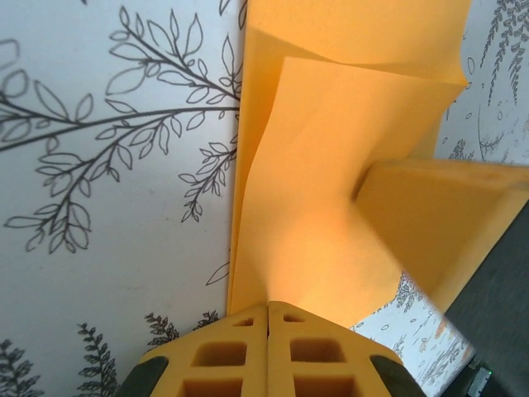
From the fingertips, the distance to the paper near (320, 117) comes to 5.8cm.
